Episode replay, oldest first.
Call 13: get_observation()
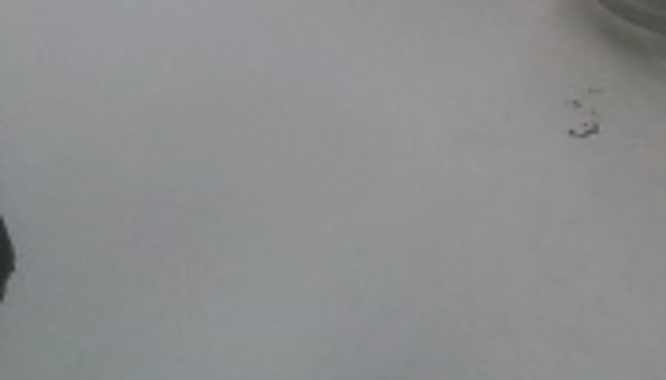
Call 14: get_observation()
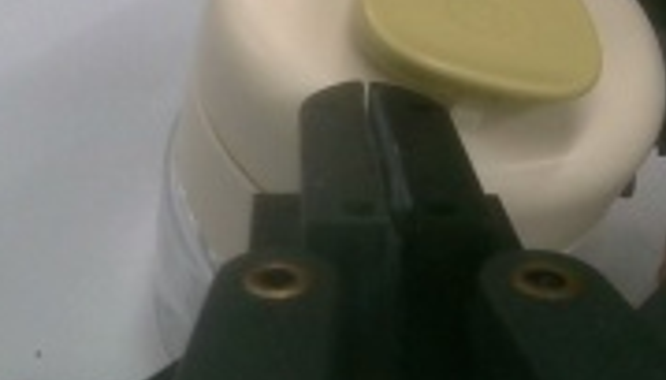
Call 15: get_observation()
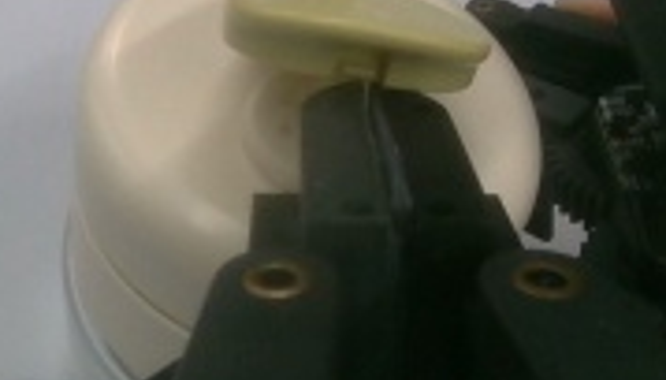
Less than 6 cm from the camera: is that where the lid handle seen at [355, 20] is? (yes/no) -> no
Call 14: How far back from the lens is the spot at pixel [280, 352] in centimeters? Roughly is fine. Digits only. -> 6
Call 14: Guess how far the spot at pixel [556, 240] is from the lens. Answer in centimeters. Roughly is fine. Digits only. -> 11
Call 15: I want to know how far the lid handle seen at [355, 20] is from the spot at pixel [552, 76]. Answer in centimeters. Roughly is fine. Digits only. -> 10
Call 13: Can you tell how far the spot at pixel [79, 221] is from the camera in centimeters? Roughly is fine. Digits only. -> 18
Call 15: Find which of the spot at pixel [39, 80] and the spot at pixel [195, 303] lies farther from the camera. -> spot at pixel [39, 80]
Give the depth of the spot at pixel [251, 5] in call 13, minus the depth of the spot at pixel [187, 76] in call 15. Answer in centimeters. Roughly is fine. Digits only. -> 15
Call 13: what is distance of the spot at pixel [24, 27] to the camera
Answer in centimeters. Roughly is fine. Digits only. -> 24
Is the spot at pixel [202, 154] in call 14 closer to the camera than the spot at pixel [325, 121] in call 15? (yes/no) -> no
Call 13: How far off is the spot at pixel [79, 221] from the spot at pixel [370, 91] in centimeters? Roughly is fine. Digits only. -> 10
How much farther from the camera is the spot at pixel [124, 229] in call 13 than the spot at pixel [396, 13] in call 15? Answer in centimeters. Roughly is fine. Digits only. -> 8
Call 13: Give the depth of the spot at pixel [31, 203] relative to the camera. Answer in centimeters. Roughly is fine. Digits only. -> 19
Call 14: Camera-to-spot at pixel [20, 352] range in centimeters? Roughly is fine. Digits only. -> 20
